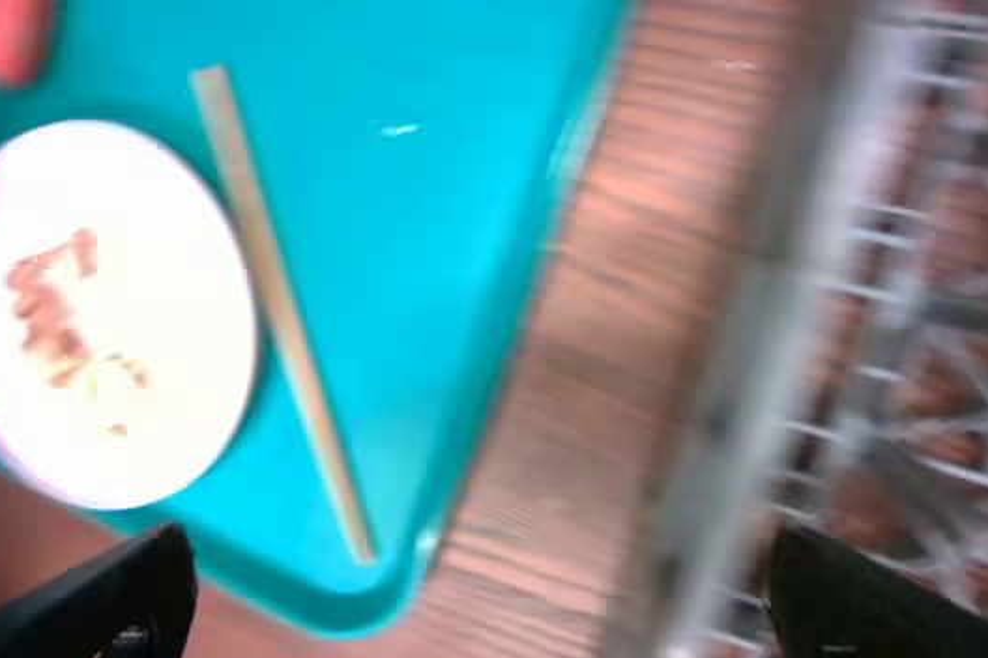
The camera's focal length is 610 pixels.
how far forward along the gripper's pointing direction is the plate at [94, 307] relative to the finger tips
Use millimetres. 199 millimeters.
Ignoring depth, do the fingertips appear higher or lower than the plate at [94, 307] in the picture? Lower.
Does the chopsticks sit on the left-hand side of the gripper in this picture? Yes.
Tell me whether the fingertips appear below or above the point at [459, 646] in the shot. Above.
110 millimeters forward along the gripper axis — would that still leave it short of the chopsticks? Yes.
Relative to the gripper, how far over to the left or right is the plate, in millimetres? 189 millimeters left.
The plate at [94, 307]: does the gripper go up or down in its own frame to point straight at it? Down.
